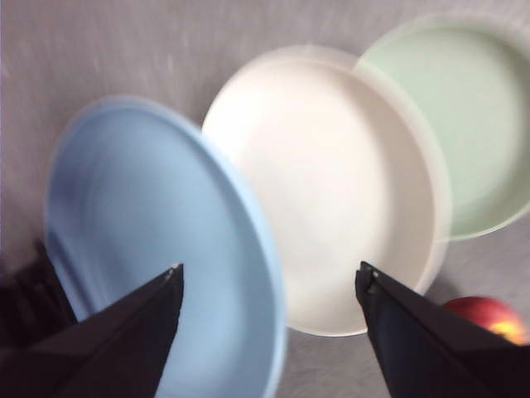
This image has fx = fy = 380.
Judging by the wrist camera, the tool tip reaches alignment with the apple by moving down.
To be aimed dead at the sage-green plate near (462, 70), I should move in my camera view up.
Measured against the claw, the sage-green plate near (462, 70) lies right.
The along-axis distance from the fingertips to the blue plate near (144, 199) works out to 9.8cm.
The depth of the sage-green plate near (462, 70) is 33.4cm.
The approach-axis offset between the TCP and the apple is 16.1cm.
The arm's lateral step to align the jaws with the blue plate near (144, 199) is 7.6cm to the left.
